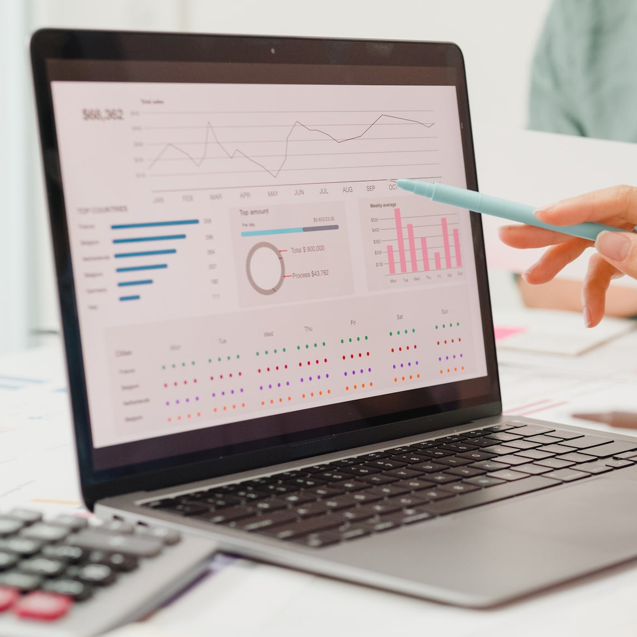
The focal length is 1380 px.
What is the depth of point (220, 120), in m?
0.601
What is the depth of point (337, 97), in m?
0.641
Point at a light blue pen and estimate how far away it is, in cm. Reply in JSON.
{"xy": [527, 218], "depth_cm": 64.6}
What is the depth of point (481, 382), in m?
0.676
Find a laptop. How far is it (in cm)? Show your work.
Position in the image: (307, 320)
Edges: (57, 30), (537, 587)
Apparent span = sqrt((537 - 57)^2 + (587 - 30)^2) = 735 px
Physical span: about 31.3 cm
Depth = focal length * physical span / apparent span = 1380 * 31.3 / 735 = 58.8 cm
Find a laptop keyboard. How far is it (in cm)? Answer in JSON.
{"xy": [410, 482], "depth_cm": 55.9}
